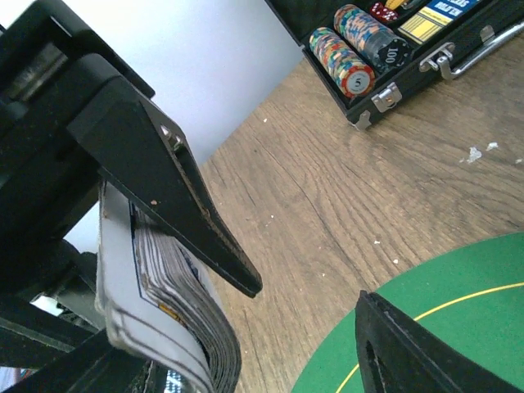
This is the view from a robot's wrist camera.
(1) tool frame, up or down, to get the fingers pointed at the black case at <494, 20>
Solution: up
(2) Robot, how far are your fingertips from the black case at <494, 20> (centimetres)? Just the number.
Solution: 36
